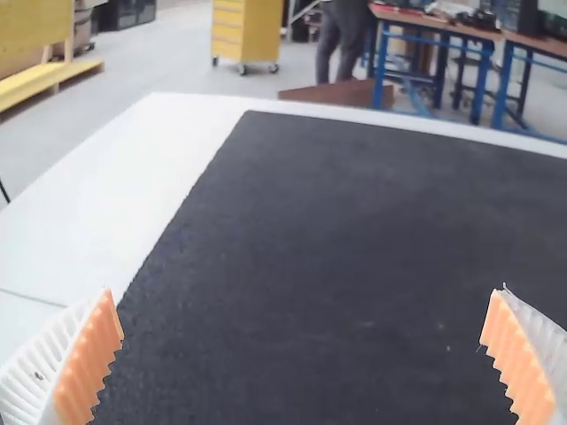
What's the 3D distance the surface at <89, 65> to the surface at <419, 379>? 190.1 inches
Please compute the straight-line distance between the surface at <352, 215> and the surface at <156, 220>. 9.2 inches
distance camera the surface at <162, 70> 179.8 inches
Please tell me the depth of the surface at <352, 215> as seen from the camera. 23.3 inches
How far is the surface at <89, 65> from me, looking through this camera? 167.7 inches
